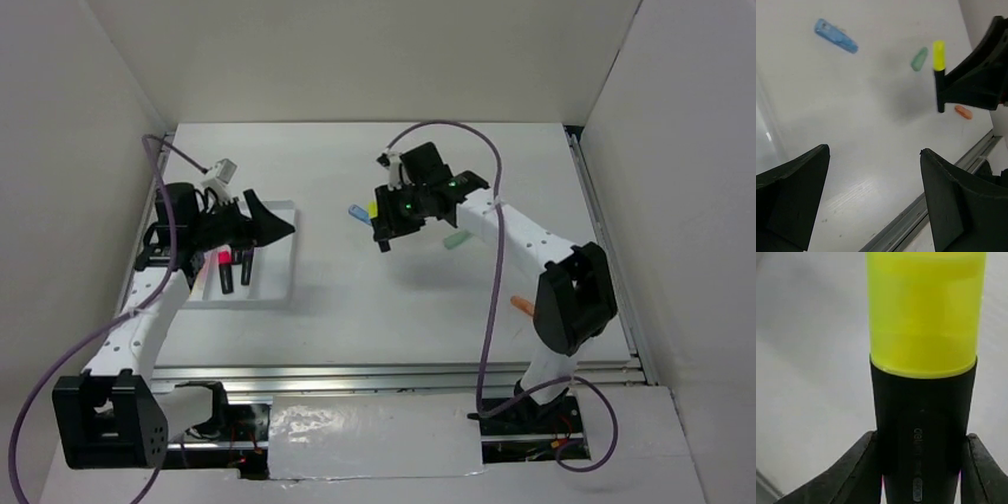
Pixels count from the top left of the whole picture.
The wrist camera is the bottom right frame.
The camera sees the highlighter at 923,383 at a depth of 4.4 inches.
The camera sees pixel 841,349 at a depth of 13.0 inches.
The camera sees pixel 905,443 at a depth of 5.0 inches.
